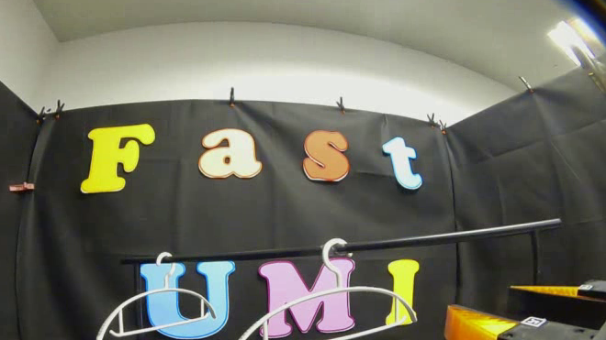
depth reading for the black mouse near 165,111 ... Not in this picture.
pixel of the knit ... Knit not found.
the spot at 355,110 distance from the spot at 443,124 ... 0.67 m.
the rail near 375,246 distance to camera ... 0.47 m.
